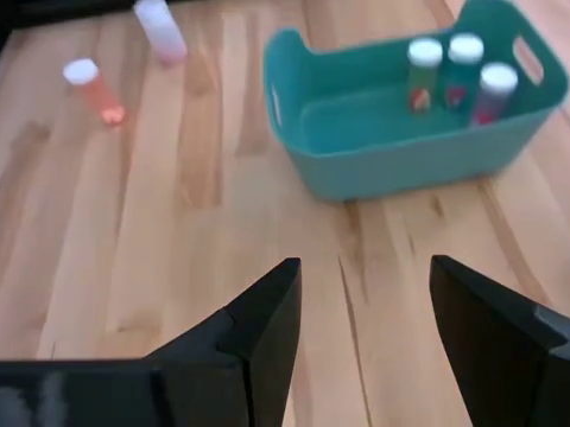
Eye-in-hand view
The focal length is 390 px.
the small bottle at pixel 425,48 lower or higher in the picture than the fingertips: Higher.
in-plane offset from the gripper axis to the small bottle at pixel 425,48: 2.3in right and 2.7in up.
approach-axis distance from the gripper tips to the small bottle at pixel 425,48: 9.4in.
